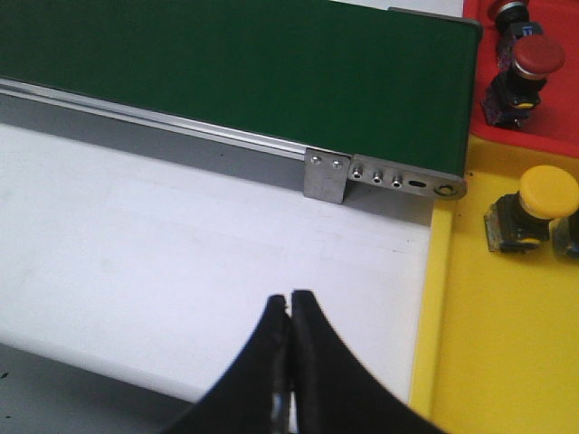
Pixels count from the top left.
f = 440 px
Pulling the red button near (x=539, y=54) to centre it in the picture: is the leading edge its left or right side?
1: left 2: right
1
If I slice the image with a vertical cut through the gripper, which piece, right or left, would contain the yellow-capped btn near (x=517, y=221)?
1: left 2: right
2
